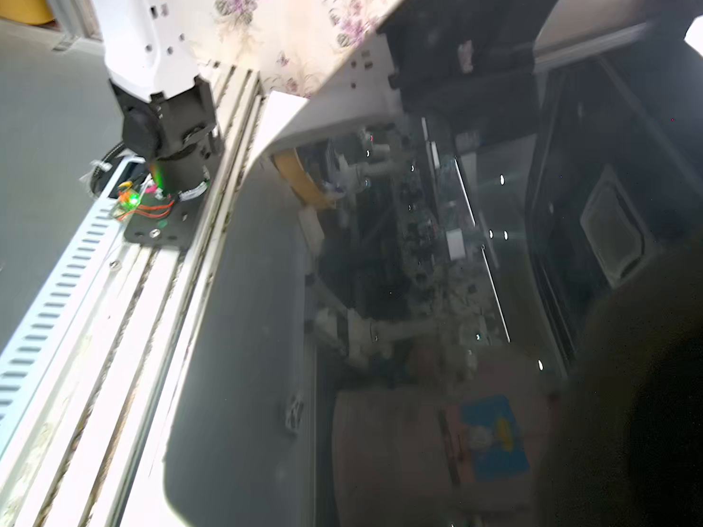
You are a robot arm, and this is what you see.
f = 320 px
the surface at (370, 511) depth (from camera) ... 94 mm
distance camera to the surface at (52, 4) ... 566 mm
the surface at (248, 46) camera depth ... 621 mm
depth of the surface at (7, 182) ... 422 mm
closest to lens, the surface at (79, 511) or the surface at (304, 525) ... the surface at (304, 525)
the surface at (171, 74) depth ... 328 mm
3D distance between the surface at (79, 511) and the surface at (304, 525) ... 265 mm
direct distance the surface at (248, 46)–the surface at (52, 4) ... 297 mm
